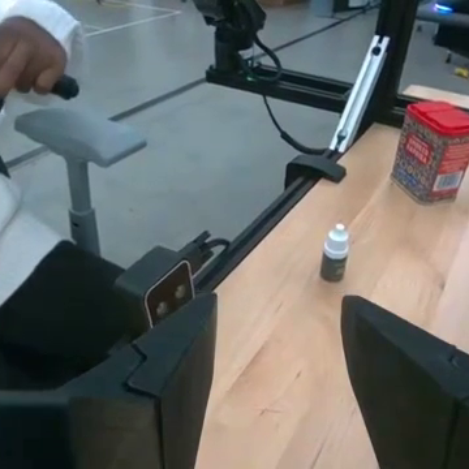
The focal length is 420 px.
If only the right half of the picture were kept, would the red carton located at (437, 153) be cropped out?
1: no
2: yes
1: no
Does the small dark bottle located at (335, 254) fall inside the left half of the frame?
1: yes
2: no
2: no
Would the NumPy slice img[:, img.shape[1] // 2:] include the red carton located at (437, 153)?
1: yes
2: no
1: yes
